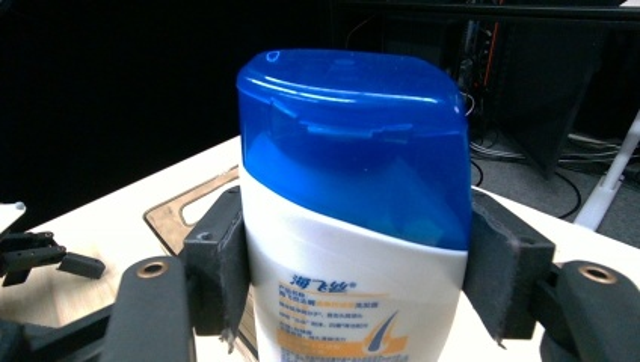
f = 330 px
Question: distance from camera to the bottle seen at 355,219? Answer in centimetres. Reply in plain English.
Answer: In camera coordinates, the bottle seen at 355,219 has a depth of 6.7 centimetres.

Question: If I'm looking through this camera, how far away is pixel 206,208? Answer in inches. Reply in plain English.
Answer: Along the camera's viewing axis, pixel 206,208 is 17.9 inches out.

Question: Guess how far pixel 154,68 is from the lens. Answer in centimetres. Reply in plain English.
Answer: In camera coordinates, pixel 154,68 has a depth of 79.6 centimetres.

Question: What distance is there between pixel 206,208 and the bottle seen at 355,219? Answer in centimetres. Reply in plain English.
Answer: A straight line from pixel 206,208 to the bottle seen at 355,219 would be 42.3 centimetres long.

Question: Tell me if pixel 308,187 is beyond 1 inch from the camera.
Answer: Yes.

